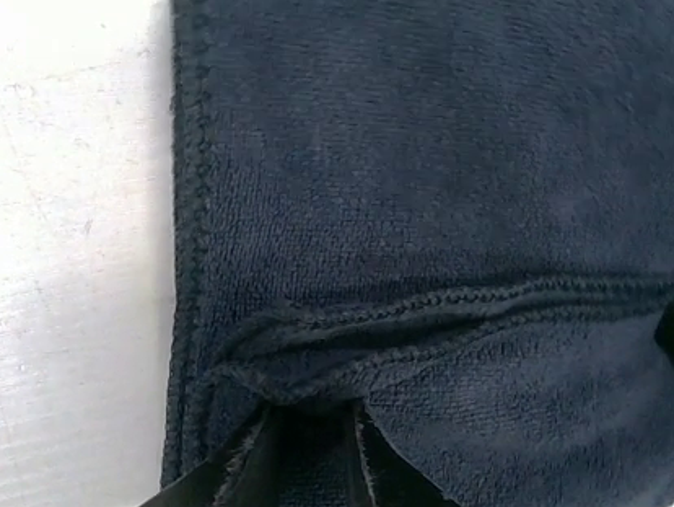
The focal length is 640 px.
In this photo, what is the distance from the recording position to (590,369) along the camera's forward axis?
17.2 centimetres

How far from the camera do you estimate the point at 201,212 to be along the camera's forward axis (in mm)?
131

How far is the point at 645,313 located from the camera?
0.567 ft

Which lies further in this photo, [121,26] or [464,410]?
[464,410]

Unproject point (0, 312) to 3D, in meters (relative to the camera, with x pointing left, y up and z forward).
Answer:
(0.067, -0.012, 0.126)

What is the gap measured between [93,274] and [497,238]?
0.093m

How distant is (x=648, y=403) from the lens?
18.2cm

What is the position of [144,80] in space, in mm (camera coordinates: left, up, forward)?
(36, 32, 123)

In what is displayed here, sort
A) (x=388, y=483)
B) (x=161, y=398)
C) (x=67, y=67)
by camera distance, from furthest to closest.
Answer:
(x=161, y=398)
(x=67, y=67)
(x=388, y=483)

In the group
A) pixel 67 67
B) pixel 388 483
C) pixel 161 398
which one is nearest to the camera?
pixel 388 483

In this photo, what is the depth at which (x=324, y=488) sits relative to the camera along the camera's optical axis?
6.11 inches

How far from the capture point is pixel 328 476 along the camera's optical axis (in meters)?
0.155

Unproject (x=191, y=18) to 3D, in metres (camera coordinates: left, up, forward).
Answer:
(0.027, 0.043, 0.121)

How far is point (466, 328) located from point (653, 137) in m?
0.068

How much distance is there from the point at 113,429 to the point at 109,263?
3.9 centimetres

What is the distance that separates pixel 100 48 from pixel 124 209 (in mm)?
30

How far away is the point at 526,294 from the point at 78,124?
0.357ft

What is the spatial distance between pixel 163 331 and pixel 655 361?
5.40 inches

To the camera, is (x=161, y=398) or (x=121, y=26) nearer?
(x=121, y=26)

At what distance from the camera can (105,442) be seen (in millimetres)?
141

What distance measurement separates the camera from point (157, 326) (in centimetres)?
13.7

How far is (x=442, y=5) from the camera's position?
0.446ft
